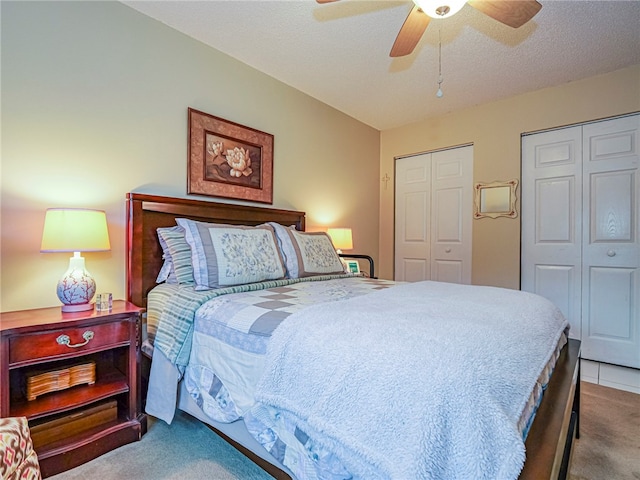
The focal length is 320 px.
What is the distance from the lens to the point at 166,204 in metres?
2.20

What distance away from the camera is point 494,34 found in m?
2.33

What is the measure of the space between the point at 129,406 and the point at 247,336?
0.95 m

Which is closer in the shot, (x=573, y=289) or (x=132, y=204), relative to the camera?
(x=132, y=204)

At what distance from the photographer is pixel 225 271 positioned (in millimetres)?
1844

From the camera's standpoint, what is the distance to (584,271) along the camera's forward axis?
3.01 m

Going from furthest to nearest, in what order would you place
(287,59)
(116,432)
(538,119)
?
1. (538,119)
2. (287,59)
3. (116,432)

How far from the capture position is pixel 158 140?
7.34 feet

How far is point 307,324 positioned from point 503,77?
3092 mm

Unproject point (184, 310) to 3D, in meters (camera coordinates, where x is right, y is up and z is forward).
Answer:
(-0.68, -0.35, 1.59)

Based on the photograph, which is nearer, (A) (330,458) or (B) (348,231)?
(A) (330,458)

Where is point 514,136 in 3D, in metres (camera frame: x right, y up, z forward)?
(2.04, 1.09, 3.34)

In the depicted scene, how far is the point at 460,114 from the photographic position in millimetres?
3684

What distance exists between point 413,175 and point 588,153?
1.75 meters

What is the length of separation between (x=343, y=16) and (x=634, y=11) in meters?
1.92

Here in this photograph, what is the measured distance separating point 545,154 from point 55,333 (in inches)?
162

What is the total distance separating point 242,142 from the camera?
8.95 ft

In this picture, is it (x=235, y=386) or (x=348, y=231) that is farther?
(x=348, y=231)

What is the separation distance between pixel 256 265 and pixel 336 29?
5.82 feet

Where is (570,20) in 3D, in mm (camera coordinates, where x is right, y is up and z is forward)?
(1716, 1503, 2176)

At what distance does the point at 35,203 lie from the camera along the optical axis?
5.70ft

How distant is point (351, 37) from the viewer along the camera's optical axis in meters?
2.37

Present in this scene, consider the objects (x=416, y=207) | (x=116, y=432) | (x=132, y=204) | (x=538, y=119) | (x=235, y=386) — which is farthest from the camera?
(x=416, y=207)
